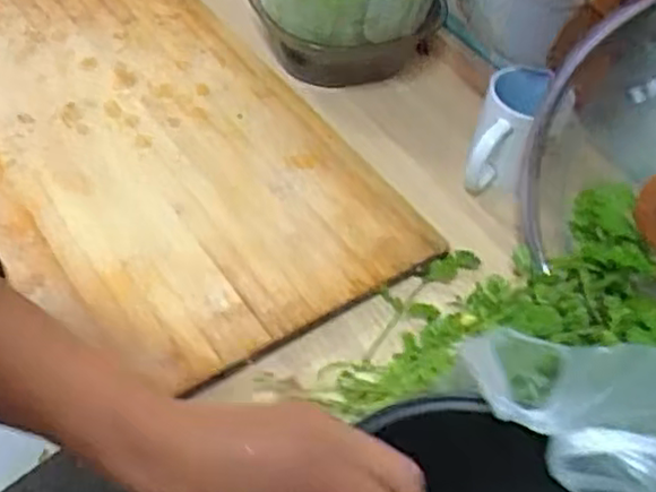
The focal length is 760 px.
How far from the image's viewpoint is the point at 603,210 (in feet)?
1.825

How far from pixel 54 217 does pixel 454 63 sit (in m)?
0.483

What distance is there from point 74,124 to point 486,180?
0.406 m

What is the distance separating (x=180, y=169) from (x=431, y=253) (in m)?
0.246

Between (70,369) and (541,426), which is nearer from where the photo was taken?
(70,369)

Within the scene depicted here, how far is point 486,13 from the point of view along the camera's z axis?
2.458 ft

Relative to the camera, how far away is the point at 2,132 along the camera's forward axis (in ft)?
2.334

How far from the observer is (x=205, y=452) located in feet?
0.968

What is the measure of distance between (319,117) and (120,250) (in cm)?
26.9

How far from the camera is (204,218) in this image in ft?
2.179

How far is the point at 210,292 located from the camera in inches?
24.10

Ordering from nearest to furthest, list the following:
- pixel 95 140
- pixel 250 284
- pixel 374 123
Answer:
pixel 250 284, pixel 95 140, pixel 374 123

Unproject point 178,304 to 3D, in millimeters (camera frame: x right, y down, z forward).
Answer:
(-120, 47, 604)

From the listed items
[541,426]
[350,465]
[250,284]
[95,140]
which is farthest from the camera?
[95,140]

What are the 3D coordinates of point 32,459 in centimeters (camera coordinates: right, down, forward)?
(-48.0, 34.6, 121.9)

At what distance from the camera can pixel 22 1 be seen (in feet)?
2.760

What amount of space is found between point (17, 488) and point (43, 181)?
0.753 metres

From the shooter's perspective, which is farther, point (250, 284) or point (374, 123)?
point (374, 123)

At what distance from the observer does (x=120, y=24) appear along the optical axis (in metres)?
0.837

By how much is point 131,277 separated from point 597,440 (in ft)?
1.276

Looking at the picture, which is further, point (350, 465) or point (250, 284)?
point (250, 284)

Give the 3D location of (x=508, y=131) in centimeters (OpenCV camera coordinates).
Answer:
(16.7, -10.6, 70.7)

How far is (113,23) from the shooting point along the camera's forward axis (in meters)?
0.831
